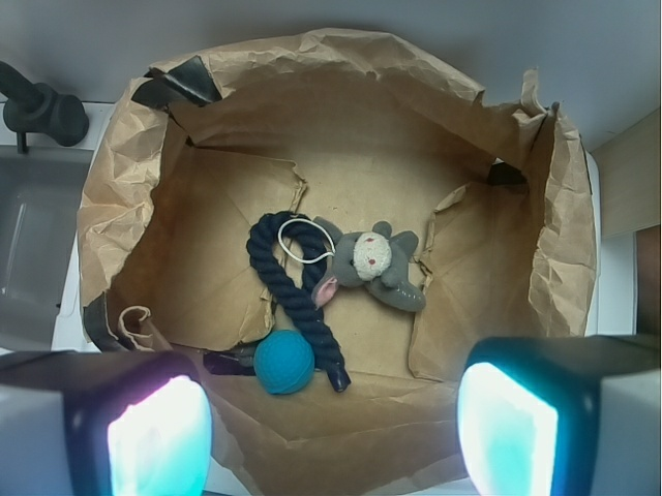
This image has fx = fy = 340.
Which of these two is further from the camera: the spot at pixel (641, 135), the spot at pixel (318, 33)?

The spot at pixel (641, 135).

Could you estimate how far the spot at pixel (528, 124) is from the camera?

147 mm.

Give me the direct distance from the spot at pixel (528, 124) to the spot at pixel (318, 33).

117 mm.

From this vantage point, how far off is the spot at pixel (555, 221)?

147 mm.

How far away does the spot at pixel (398, 270) sit from the point where this was shot?

220 mm.

In this photo, does the spot at pixel (184, 275) lie less than 100 mm from the point the shot was taken from? (yes/no)

No.

